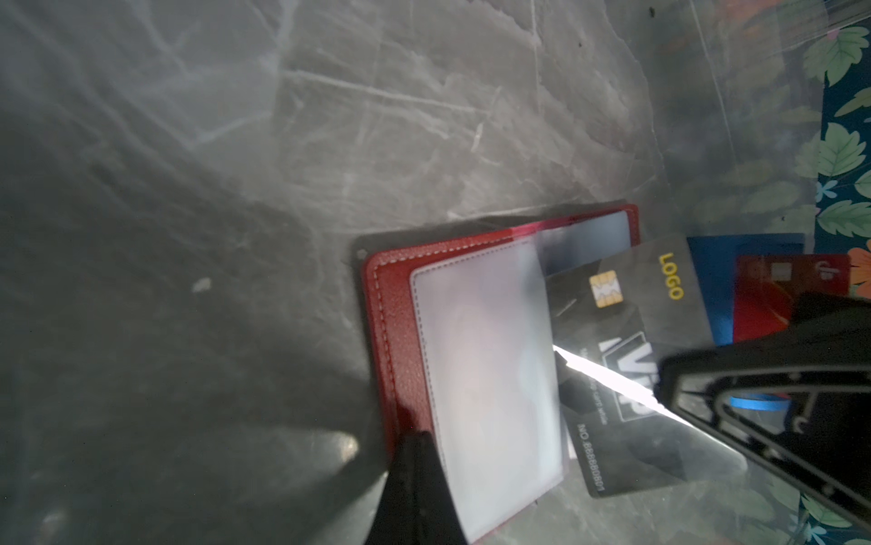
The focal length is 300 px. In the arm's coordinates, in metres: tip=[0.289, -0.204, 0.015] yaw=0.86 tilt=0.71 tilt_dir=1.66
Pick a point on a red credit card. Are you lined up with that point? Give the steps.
Red credit card: pixel (772, 279)
Where the gripper would land if it went straight down: (418, 450)
Gap right in the image ≈ 0.245 m
Gap up in the image ≈ 0.050 m
Image right, in the arm's axes = (cos(yaw), sin(yaw)) = (cos(0.86), sin(0.86)) = (0.652, 0.758)
Image up, in the arm's axes = (-sin(yaw), cos(yaw)) = (-0.758, 0.652)
Move = gap right × image right + gap up × image up = 0.245 × (0.652, 0.758) + 0.050 × (-0.758, 0.652) = (0.122, 0.218) m
Goal = tip + move = (0.289, -0.204) + (0.122, 0.218) = (0.411, 0.014) m
Length of the move = √(0.122² + 0.218²) = 0.250 m
Lined up (within 0.02 m)? 0.250 ≥ 0.02, so no
